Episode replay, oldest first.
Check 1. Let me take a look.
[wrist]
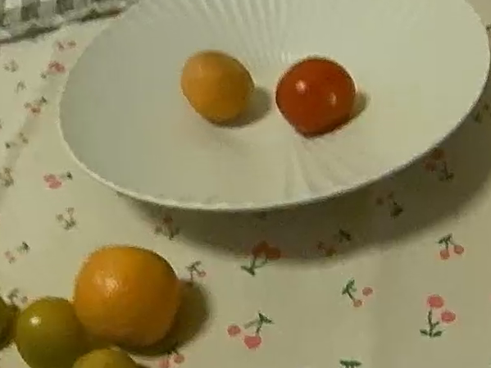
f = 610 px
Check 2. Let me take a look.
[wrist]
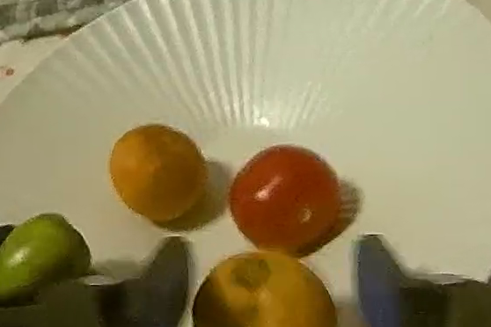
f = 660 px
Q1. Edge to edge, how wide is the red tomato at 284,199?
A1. 37 mm

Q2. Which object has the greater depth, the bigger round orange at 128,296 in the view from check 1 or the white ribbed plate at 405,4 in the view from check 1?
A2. The white ribbed plate

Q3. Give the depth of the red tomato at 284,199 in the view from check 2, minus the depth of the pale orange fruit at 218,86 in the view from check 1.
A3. -86 mm

